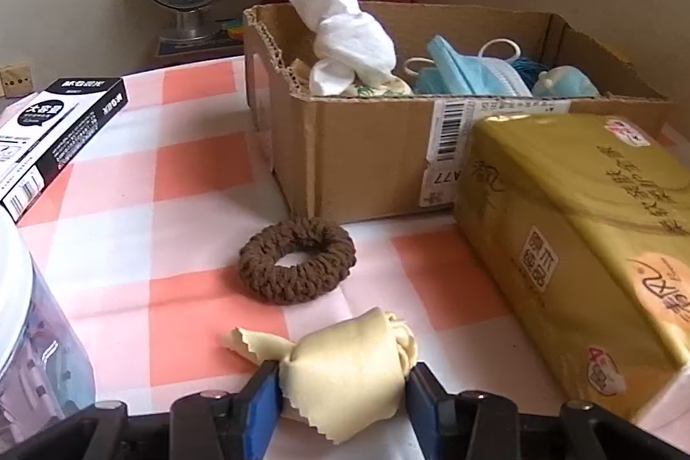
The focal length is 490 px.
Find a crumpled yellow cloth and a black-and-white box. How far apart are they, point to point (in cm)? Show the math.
Crumpled yellow cloth: at (345, 374), depth ≈ 13.2 cm
Black-and-white box: at (40, 140), depth ≈ 25.0 cm
Difference across the image ≈ 21.5 cm
Depth difference = 25.0 − 13.2 = 11.8 cm
Total distance = √(difference across the image² + depth difference²) = √(21.5² + 11.8²) = 24.5 cm
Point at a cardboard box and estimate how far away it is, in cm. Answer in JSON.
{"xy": [365, 160], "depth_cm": 19.8}
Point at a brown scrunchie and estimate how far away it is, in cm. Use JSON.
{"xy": [296, 260], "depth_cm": 20.5}
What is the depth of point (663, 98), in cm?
23.1
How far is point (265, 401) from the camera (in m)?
0.120
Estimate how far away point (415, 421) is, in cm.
12.6
